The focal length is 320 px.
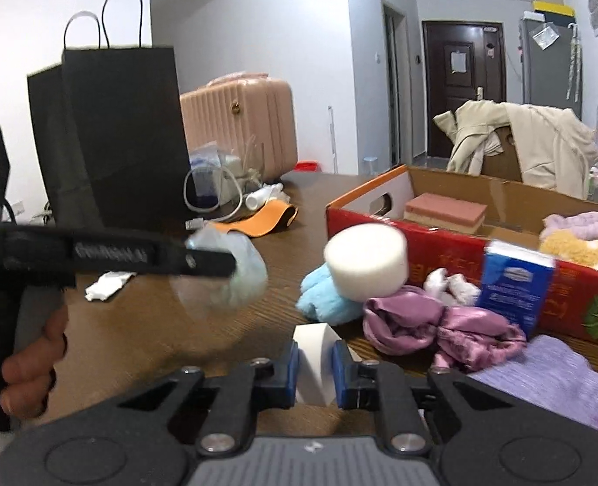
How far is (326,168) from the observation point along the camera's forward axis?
10.090 ft

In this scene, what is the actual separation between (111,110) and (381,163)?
10.537 ft

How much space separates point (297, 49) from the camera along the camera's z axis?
2.688 meters

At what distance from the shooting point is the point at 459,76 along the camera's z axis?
3729mm

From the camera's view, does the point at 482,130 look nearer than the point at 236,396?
No

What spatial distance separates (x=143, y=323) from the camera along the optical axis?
29.4cm

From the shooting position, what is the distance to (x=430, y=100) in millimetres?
4138

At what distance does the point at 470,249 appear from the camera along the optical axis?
237 mm

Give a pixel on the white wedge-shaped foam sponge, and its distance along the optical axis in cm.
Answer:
[314, 364], 12.7 cm

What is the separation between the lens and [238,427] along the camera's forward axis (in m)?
0.058

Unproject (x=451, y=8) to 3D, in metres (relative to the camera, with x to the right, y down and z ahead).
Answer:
(2.042, -3.355, 3.268)

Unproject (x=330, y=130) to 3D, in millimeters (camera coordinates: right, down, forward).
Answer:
(278, -1052, 2880)

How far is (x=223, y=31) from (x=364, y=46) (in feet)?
5.307

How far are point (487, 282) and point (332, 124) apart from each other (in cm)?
286.9

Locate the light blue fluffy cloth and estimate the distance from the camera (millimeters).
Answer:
[325, 297], 252 millimeters

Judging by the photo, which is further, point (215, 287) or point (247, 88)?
point (247, 88)

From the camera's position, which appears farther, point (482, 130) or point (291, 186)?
point (482, 130)

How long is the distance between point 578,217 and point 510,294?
0.798 ft

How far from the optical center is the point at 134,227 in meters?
0.445
